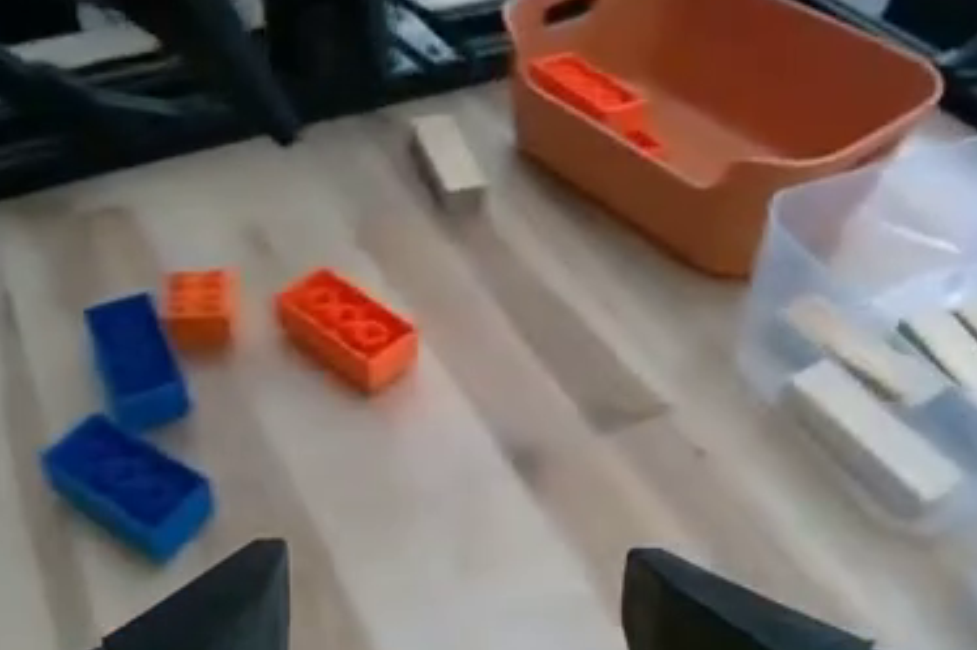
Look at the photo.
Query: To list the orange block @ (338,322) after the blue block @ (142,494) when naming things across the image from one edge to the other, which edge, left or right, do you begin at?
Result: left
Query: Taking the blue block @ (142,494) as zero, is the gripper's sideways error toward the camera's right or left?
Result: right
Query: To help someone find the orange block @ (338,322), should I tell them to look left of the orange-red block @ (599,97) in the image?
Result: yes
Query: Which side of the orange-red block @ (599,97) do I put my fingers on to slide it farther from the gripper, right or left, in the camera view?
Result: left
